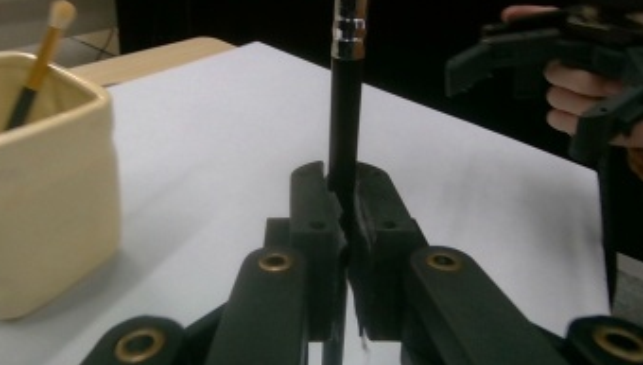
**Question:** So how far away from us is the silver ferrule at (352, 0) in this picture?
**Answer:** 7.6 cm, roughly.

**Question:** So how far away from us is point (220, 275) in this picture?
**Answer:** 26.2 cm, roughly.

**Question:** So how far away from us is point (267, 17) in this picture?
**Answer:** 119.6 cm, roughly.

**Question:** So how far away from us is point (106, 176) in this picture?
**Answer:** 21.0 cm, roughly.

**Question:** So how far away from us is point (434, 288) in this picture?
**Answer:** 6.5 cm, roughly.

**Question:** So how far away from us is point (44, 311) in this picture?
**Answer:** 21.5 cm, roughly.

